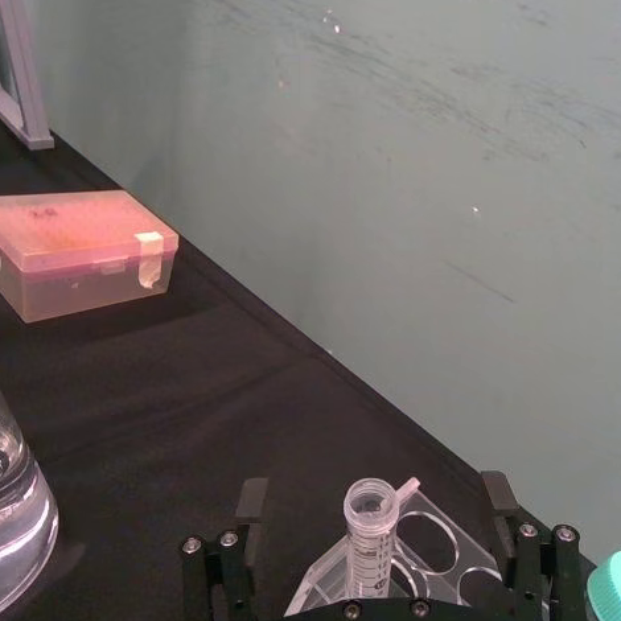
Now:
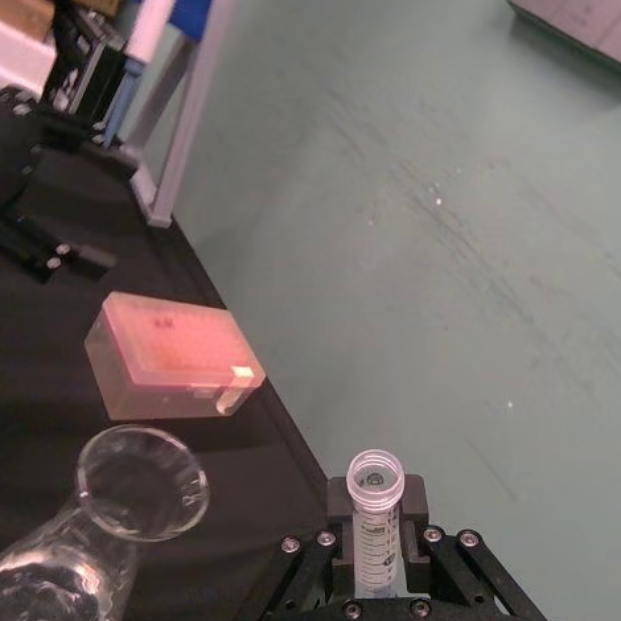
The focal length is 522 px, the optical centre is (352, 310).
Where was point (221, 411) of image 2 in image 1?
[149, 287]
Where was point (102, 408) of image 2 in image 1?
[13, 315]
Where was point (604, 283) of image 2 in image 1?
[527, 39]
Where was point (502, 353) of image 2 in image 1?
[451, 160]
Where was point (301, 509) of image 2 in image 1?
[265, 351]
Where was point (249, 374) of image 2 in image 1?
[157, 237]
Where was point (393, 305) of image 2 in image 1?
[332, 159]
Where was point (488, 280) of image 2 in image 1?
[413, 91]
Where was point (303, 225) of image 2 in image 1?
[218, 116]
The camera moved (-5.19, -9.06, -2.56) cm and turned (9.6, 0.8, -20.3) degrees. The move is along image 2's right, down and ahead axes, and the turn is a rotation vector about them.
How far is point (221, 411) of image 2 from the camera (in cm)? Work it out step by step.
Match in image 1: (149, 287)
Lens distortion: small
Corrected for the turn = (149, 287) rotated by (-9.6, -0.8, 20.3) degrees = (147, 302)
Disparity in y = 302 - 411 = -109 px
Pixels from centre = 302 - 310 = -8 px
Depth = (focal length · move down - pixels from centre · move ahead) / disparity = (522 · (-9.06) - (-8) · (-2.56)) / (-109) = (-4729.32 - 20.48) / (-109) = -4749.8 / (-109) = 43.6 cm
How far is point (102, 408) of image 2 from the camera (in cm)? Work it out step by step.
Match in image 1: (13, 315)
Lens distortion: small
Corrected for the turn = (13, 315) rotated by (-9.6, -0.8, 20.3) degrees = (8, 281)
Disparity in y = 281 - 408 = -127 px
Pixels from centre = 281 - 310 = -29 px
Depth = (focal length · move down - pixels from centre · move ahead) / disparity = (522 · (-9.06) - (-29) · (-2.56)) / (-127) = (-4729.32 - 74.24) / (-127) = -4803.56 / (-127) = 37.8 cm
